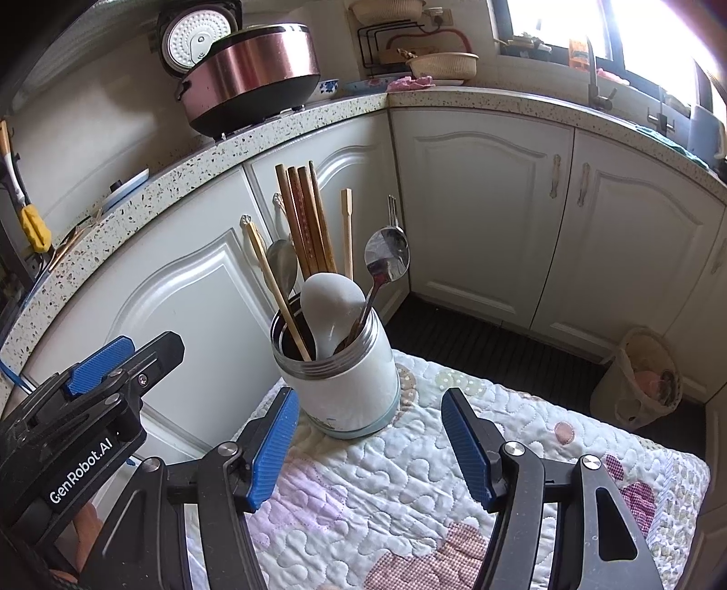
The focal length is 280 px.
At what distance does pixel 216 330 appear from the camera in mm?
409

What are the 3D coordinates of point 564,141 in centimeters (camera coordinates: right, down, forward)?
(42.2, -38.4, 38.9)

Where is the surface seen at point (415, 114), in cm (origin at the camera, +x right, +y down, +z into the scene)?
(12.3, -50.8, 54.1)

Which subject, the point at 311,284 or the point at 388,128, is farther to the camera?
the point at 388,128

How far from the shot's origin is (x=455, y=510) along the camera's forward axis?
7.83 inches

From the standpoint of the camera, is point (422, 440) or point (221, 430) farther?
point (221, 430)

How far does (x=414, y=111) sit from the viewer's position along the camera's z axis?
0.536 metres

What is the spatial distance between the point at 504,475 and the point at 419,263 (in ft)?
2.975

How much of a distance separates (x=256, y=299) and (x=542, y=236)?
2.235 ft

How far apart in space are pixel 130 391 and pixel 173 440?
16.70 inches

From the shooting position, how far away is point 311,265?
225mm

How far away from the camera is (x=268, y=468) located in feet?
0.251

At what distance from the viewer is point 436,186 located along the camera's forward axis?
677mm

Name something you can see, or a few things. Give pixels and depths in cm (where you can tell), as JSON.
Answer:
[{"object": "white rice paddle", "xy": [330, 309], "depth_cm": 21.5}, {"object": "white utensil holder", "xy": [346, 386], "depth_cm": 20.3}, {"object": "small bin", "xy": [645, 381]}, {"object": "quilted cloth", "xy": [409, 490], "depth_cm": 22.1}]

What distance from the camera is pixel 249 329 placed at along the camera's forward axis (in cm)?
46.8

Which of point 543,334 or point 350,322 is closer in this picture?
point 350,322

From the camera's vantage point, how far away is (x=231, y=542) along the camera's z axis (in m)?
0.042

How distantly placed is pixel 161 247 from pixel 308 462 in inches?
12.60
